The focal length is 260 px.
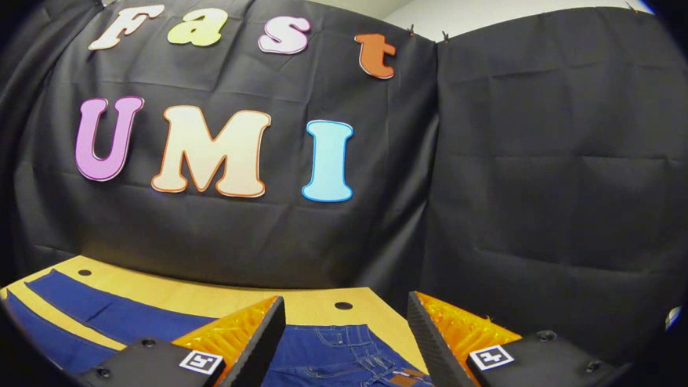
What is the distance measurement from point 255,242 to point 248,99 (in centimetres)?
47.4

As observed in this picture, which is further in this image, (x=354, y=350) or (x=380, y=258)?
(x=380, y=258)

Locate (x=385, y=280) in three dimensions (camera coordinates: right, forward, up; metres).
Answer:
(0.155, 0.872, -0.370)

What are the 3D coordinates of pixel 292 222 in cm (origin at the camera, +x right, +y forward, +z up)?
(-15.1, 72.0, -9.6)

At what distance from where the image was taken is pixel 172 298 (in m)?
0.489

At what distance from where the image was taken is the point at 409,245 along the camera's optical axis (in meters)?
0.910

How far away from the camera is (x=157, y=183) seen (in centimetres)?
56.0

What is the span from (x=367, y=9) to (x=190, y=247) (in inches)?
89.86

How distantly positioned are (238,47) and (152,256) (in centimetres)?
79.4

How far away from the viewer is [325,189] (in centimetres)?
75.5

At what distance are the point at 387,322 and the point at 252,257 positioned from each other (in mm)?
431

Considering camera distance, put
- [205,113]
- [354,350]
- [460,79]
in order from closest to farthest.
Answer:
[354,350] < [205,113] < [460,79]

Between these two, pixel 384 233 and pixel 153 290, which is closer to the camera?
pixel 153 290

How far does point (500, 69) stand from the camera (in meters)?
0.718

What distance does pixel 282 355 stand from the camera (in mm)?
371

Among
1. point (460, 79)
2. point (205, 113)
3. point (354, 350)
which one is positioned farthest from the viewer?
point (460, 79)

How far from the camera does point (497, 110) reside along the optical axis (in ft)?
2.452

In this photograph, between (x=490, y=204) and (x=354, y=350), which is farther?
(x=490, y=204)

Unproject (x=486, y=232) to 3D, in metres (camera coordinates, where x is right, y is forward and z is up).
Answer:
(0.498, 0.768, -0.158)

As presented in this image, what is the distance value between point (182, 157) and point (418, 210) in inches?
33.20

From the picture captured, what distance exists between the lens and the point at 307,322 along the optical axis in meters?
0.535

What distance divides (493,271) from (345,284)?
1.735 ft

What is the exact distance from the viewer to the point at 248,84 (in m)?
0.650
